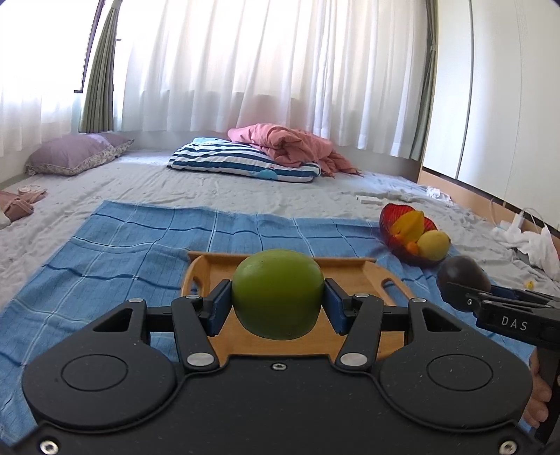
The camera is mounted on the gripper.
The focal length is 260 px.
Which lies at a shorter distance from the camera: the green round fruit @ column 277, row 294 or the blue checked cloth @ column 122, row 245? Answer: In the depth comparison of the green round fruit @ column 277, row 294 and the blue checked cloth @ column 122, row 245, the closer one is the green round fruit.
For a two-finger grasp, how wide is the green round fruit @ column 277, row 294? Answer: The span of the green round fruit @ column 277, row 294 from edge to edge is 4.8 centimetres.
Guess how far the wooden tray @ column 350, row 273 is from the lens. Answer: Along the camera's viewing axis, the wooden tray @ column 350, row 273 is 48.0 centimetres out.
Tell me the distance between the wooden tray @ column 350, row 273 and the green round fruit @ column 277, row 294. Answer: Measured point to point, the wooden tray @ column 350, row 273 and the green round fruit @ column 277, row 294 are 38.6 centimetres apart.
